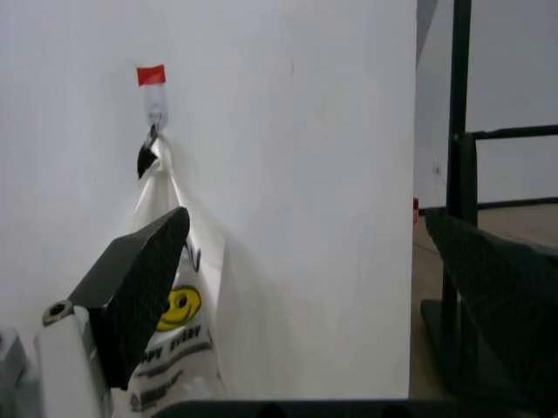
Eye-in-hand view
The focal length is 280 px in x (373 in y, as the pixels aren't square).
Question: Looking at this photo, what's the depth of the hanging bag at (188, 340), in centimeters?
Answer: 57.0 centimeters

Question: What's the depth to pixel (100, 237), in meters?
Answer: 0.543 meters

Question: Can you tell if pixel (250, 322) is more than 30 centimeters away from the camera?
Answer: yes

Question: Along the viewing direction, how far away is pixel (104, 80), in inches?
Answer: 20.2 inches

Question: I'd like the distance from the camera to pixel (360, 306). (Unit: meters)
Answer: 0.603 meters

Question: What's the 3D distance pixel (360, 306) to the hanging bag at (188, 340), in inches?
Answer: 14.2 inches

